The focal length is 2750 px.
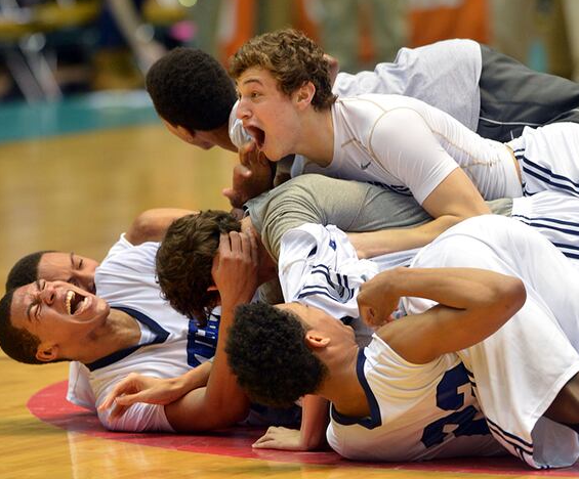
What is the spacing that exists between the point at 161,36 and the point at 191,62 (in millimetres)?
25126

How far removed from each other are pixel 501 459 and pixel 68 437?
5.77ft

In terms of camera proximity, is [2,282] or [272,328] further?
[2,282]

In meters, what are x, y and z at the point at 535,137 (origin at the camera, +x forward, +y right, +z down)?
(9.79, 0.88, -0.36)

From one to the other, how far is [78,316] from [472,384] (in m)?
2.09

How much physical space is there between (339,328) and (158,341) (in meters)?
2.10

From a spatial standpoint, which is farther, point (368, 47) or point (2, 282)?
point (368, 47)

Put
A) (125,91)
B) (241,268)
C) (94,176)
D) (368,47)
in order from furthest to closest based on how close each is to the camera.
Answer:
(125,91)
(368,47)
(94,176)
(241,268)

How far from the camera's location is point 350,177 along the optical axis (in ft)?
30.9

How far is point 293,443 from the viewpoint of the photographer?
844cm

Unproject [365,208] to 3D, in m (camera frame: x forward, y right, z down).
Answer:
(9.10, 0.25, -0.10)

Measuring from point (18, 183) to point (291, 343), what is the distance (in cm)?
1527

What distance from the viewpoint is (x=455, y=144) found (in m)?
9.31

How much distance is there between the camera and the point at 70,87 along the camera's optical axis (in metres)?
36.0

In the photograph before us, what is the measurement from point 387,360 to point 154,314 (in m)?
2.50

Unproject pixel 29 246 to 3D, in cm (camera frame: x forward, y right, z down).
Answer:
(1675, -159, 4)

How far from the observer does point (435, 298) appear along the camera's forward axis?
734 cm

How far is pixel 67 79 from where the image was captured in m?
35.8

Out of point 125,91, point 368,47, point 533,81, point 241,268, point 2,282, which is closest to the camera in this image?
point 241,268

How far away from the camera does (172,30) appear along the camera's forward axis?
35314 millimetres

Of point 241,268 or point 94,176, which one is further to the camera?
point 94,176

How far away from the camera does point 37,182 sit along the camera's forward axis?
22.5 metres

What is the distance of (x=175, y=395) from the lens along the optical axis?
9.16 metres
